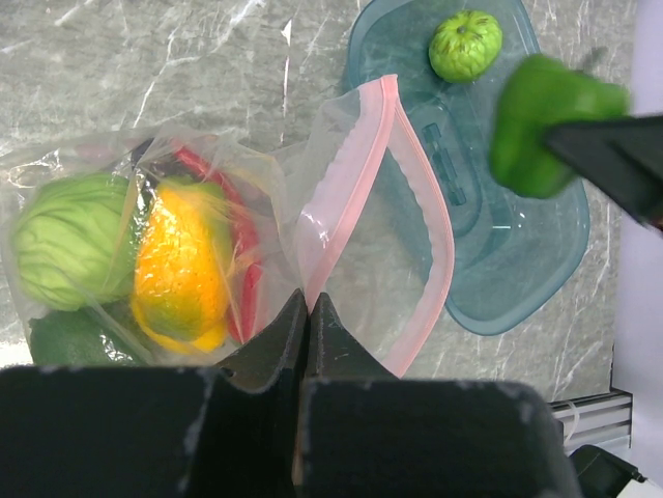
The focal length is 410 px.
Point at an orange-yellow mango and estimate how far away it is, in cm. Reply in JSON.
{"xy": [181, 265], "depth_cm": 25.2}
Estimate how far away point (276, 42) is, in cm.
39.6
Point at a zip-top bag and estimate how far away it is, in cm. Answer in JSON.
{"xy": [363, 239], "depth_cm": 44.7}
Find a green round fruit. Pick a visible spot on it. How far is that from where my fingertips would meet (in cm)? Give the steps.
Where the fingertips would meet: at (313, 300), depth ~ 14.9 cm
Green round fruit: at (67, 239), depth ~ 24.7 cm
Ahead = object depth - fingertip depth = 24.7 - 14.9 = 9.8 cm
Right of the fingertips ~ -15.6 cm
Down from the fingertips ~ -2.5 cm
Distance = sqrt(ahead**2 + right**2 + down**2) = sqrt(9.8**2 + (-15.6)**2 + (-2.5)**2) = 18.6 cm
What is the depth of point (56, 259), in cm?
24.6
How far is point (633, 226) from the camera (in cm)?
69.2
